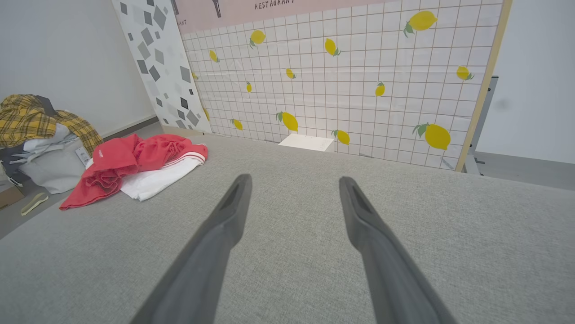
(1) Can you see whether pixel <58, 268> or pixel <233, 206> is farther from the camera? Reply in plain English.
Solution: As for pixel <58, 268> and pixel <233, 206>, the farther away is pixel <58, 268>.
(2) Is pixel <69, 307> at less than 10 cm from the camera? (Y/N)
Solution: N
(3) How far does the camera sit from pixel <77, 287>? Give it in cm. Reply in plain English.
Solution: Looking through the camera, pixel <77, 287> is about 24.2 cm away.
